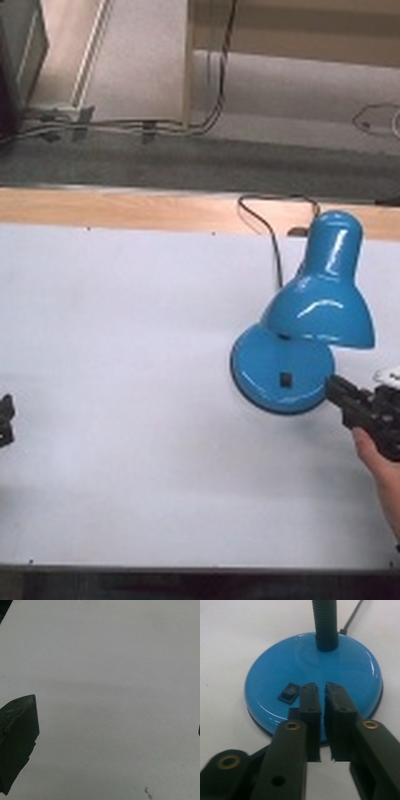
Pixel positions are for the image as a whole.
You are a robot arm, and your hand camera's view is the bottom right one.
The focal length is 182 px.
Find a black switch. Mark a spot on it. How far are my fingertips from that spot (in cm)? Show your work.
Where the fingertips would meet: pixel (321, 710), depth: about 11.2 cm
Black switch: pixel (290, 692), depth: about 15.8 cm
Forward = object depth - fingertip depth = 15.8 - 11.2 = 4.6 cm
Right of the fingertips: about -2.3 cm
Down from the fingertips: about -1.3 cm
Distance = sqrt(forward^2 + right^2 + down^2) = sqrt(4.6^2 + (-2.3)^2 + (-1.3)^2) = 5.3 cm
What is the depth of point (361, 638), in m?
0.232
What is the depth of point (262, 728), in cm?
16.3
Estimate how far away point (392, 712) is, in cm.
16.4
